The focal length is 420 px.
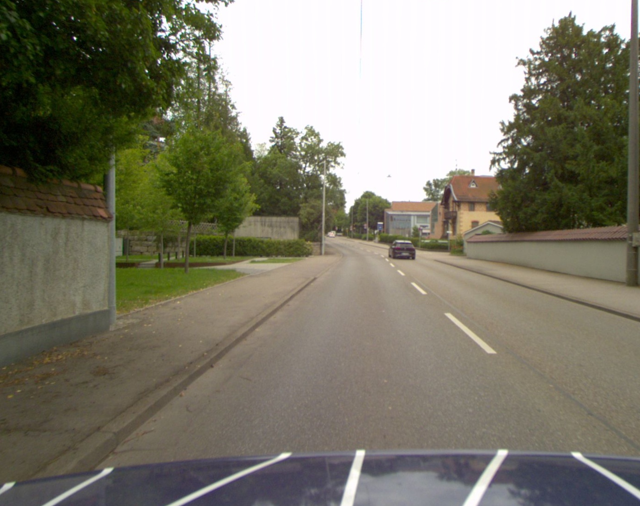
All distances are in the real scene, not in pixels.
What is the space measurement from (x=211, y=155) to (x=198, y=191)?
153cm

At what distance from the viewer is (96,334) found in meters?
6.51

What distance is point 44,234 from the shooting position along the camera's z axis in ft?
18.0

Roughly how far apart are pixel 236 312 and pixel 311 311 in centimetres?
174

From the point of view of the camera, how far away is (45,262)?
5517 mm

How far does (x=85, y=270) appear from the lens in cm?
627

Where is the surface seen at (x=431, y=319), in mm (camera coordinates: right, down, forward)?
(2355, 1360, 8468)

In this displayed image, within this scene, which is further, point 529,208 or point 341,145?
point 341,145

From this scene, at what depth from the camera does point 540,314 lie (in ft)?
29.4

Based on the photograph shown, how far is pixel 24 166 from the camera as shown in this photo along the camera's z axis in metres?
4.87

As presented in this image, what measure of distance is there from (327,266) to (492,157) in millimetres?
12588

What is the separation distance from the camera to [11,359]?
5.03 meters

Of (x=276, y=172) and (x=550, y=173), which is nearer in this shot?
(x=550, y=173)

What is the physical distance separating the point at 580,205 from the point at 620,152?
154 inches

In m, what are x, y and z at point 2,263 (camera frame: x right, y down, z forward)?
(-3.37, 0.11, 4.92)

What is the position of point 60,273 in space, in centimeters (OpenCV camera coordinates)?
(-327, 25, 580)

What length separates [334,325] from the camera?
328 inches

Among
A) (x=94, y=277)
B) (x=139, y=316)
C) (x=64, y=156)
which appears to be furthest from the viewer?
(x=139, y=316)

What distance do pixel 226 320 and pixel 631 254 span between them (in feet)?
38.4

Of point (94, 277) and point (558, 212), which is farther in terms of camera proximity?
point (558, 212)

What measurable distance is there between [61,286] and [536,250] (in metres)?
19.8

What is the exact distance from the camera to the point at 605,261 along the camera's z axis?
13863mm

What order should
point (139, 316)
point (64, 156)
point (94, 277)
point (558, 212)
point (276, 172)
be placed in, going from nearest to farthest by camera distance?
1. point (64, 156)
2. point (94, 277)
3. point (139, 316)
4. point (558, 212)
5. point (276, 172)
